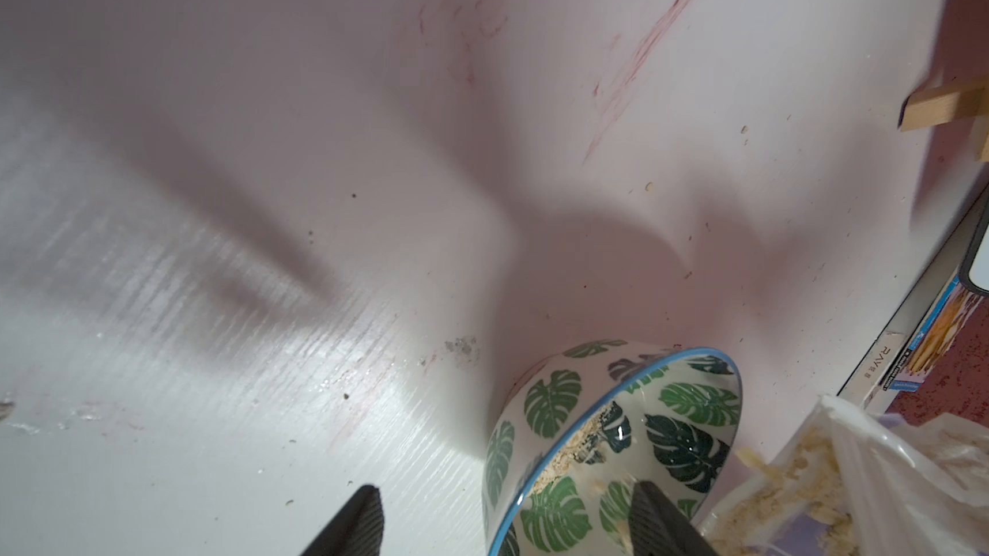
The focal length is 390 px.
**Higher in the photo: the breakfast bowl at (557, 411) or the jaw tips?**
the breakfast bowl at (557, 411)

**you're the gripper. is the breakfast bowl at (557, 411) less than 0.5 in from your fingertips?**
no

